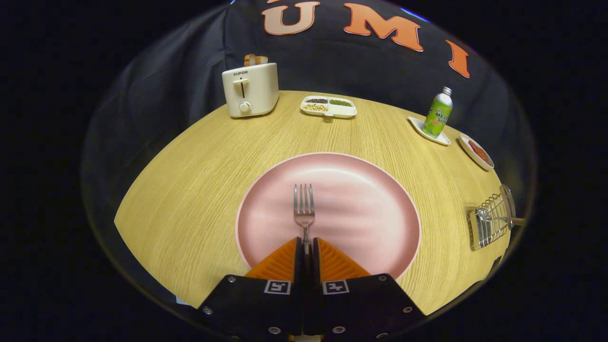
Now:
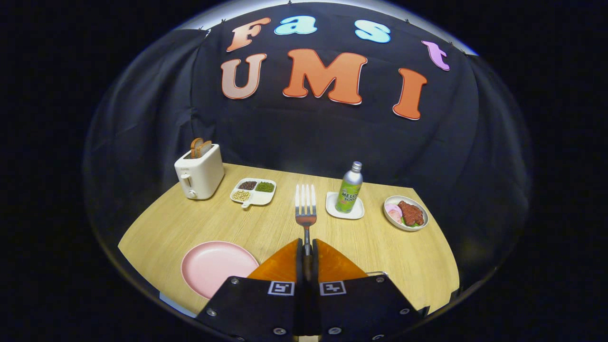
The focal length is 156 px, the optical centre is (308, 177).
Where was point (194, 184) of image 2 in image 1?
[252, 92]
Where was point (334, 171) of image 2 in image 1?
[401, 104]
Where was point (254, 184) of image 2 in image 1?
[325, 100]
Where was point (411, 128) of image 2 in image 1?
[464, 83]
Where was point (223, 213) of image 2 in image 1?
[296, 126]
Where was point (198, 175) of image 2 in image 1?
[259, 80]
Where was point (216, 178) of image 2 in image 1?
[274, 94]
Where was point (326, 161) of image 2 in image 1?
[391, 94]
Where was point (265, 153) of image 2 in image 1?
[321, 83]
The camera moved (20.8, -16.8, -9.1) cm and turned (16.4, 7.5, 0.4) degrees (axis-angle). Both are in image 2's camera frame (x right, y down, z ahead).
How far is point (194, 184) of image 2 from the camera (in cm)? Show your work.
Same point in image 1: (252, 92)
Lens distortion: too large to triangulate
Depth by eye: about 43.3 cm
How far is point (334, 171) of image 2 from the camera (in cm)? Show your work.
Same point in image 1: (401, 104)
Lens distortion: too large to triangulate
Depth by eye: about 80.2 cm
